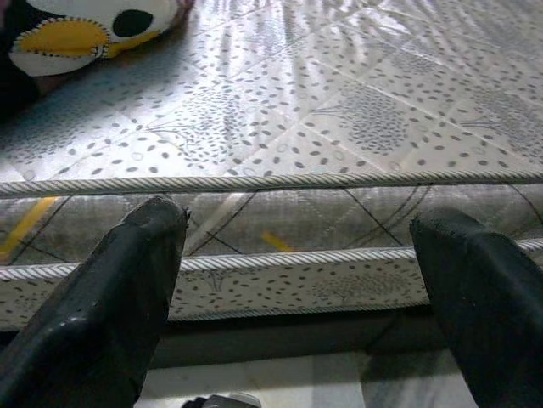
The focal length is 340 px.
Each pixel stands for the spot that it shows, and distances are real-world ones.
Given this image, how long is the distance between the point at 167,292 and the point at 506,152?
1.153 feet

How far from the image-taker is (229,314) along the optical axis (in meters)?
0.404

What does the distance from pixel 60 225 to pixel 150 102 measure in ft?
0.471

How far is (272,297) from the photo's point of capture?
37.1 cm

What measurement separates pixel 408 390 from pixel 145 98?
1.990ft

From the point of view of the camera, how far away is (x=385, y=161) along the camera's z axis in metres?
0.311

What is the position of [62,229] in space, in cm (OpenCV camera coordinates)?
(-16.8, 2.2, 27.3)

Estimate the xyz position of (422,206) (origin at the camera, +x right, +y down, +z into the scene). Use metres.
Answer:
(0.129, 0.005, 0.298)

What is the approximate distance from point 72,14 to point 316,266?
313 mm

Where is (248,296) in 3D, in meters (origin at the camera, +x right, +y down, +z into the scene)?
(-0.027, 0.101, 0.366)

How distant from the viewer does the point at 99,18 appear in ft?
1.063

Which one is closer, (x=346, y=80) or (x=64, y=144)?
(x=64, y=144)

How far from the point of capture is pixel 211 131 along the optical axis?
318 mm

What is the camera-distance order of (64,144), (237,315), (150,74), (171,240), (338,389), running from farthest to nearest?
(338,389) → (237,315) → (150,74) → (64,144) → (171,240)

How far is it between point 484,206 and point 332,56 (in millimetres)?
239

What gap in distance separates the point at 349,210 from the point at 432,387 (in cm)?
47.9

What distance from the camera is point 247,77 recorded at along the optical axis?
0.377 m

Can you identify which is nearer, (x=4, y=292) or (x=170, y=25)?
(x=4, y=292)

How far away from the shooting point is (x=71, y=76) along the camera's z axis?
360 millimetres

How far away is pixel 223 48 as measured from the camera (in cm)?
41.2

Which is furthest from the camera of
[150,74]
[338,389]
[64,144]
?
[338,389]

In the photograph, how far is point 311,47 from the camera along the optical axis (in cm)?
42.6
